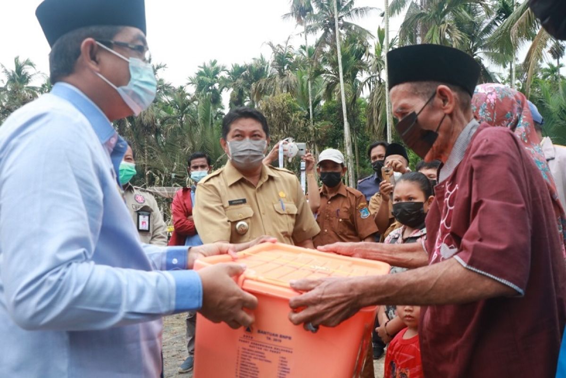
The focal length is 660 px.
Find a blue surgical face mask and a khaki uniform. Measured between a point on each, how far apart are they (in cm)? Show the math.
Blue surgical face mask: at (136, 84), depth ≈ 155.1 cm
Khaki uniform: at (252, 207), depth ≈ 249.6 cm
Offset in the image plane ≈ 39.2 cm
Depth offset = 249.6 - 155.1 = 94.5 cm
Straight-line distance = sqrt(offset in the image plane^2 + depth offset^2) = sqrt(39.2^2 + 94.5^2) = 102.3 cm
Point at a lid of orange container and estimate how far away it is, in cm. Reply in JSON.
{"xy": [291, 266], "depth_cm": 165.5}
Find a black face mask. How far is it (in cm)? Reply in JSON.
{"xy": [418, 133], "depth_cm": 170.1}
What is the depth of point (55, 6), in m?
1.49
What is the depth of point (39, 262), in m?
1.26
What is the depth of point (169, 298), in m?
1.37
